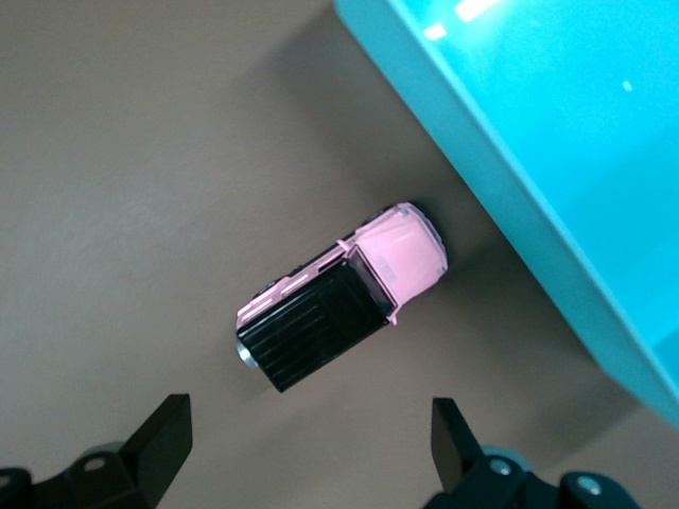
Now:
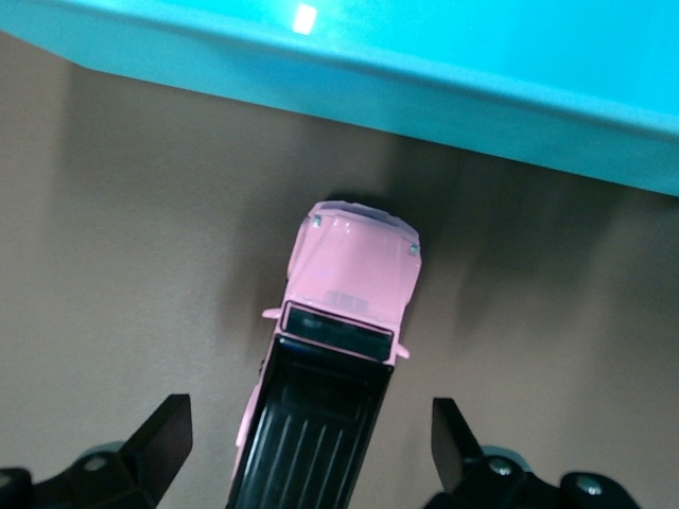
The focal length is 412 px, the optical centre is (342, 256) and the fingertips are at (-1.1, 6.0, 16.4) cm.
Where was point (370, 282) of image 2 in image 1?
[405, 269]
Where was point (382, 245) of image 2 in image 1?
[427, 255]
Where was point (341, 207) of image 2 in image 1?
[421, 216]
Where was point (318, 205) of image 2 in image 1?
[409, 204]
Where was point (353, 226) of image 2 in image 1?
[421, 233]
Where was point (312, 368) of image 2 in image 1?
[349, 290]
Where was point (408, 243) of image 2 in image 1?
[441, 264]
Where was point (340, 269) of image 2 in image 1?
[395, 250]
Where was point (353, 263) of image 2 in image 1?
[405, 253]
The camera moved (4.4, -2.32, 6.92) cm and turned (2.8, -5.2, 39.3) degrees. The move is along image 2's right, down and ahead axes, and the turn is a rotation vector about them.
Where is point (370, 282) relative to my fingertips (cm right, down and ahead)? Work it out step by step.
In image 1: (405, 269)
Lens distortion: small
With the camera's turn undone = (405, 269) rotated by (-2.8, 5.2, -39.3) degrees = (442, 232)
Shift in x = 442 - 370 = 72 px
Pixels from centre = 442 - 342 = 100 px
Depth = (focal length * move right - pixels from centre * move ahead) / shift = (412 * 4.4 - 100 * 6.92) / 72 = (1812.8 - 692) / 72 = 1120.8 / 72 = 15.6 cm
Right of the camera = (x - centre x) * depth / focal length = (370 - 342) * 15.6 / 412 = 1.1 cm
Down from the camera = (y - centre y) * depth / focal length = (282 - 256) * 15.6 / 412 = 1.0 cm
Offset = (right, down, depth) - fingertips = (1.1, 1.0, 15.6) - (-1.1, 6.0, 16.4) = (2.2, -5.0, -0.8) cm
Between the fingers? no
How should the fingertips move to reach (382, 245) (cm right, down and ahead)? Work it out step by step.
In image 1: (427, 255)
Lens distortion: small
With the camera's turn undone = (427, 255) rotated by (-2.8, 5.2, -39.3) degrees = (450, 207)
Shift in x = 450 - 382 = 68 px
Pixels from centre = 450 - 342 = 108 px
Depth = (focal length * move right - pixels from centre * move ahead) / shift = (412 * 4.4 - 108 * 6.92) / 68 = (1812.8 - 747.36) / 68 = 1065.44 / 68 = 15.7 cm
Right of the camera = (x - centre x) * depth / focal length = (382 - 342) * 15.7 / 412 = 1.5 cm
Down from the camera = (y - centre y) * depth / focal length = (245 - 256) * 15.7 / 412 = -0.4 cm
Offset = (right, down, depth) - fingertips = (1.5, -0.4, 15.7) - (-1.1, 6.0, 16.4) = (2.6, -6.4, -0.7) cm
Between the fingers? no
